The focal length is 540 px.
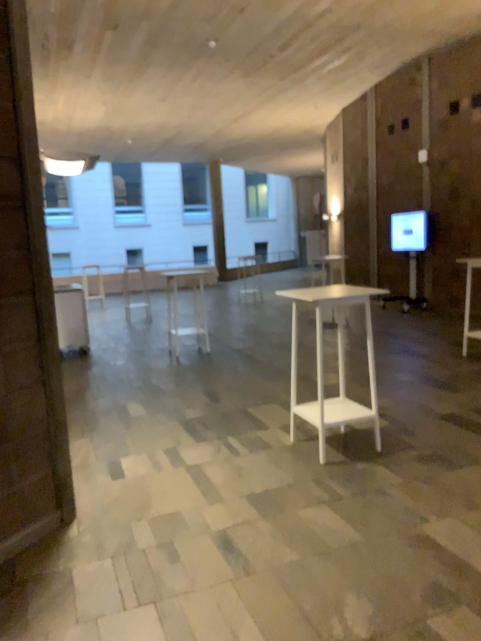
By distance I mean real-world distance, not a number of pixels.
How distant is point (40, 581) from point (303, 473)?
68.6 inches

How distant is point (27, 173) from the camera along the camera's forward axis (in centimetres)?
288

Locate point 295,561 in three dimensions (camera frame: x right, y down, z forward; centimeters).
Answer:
(27, 121, 264)

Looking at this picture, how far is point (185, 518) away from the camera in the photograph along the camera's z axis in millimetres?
3113

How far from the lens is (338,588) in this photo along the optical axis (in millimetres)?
2406

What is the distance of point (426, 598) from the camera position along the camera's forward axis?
7.52 feet

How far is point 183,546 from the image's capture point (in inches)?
111

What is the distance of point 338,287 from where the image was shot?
13.1 feet

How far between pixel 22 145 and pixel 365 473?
288 cm

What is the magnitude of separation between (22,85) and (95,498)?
2470 mm

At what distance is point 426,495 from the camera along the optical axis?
3207mm

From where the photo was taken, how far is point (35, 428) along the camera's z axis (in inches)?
119

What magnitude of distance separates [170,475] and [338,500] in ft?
3.82

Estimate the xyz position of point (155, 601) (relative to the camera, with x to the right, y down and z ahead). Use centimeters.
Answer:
(-38, 128, 241)

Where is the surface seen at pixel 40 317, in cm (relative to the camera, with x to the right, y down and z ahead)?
(-110, 3, 296)

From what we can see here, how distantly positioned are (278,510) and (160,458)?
1.18 m

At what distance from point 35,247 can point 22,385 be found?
0.75 meters

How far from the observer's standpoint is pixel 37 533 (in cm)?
297
